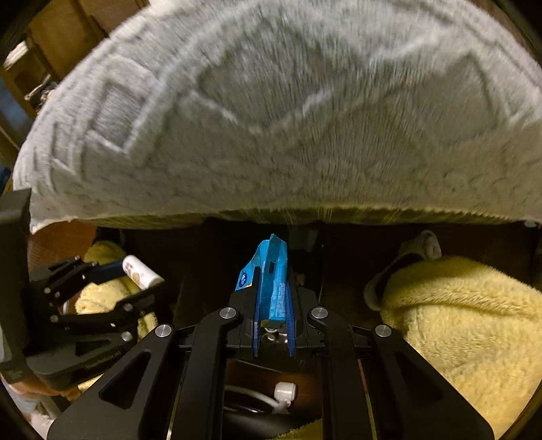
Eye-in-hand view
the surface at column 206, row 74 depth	7.4 cm.
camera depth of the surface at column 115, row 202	17.5 cm.
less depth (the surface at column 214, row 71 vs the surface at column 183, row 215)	The surface at column 214, row 71.
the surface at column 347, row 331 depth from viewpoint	6.2 cm.
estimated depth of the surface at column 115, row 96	8.3 cm.
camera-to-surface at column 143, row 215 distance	21.3 cm.
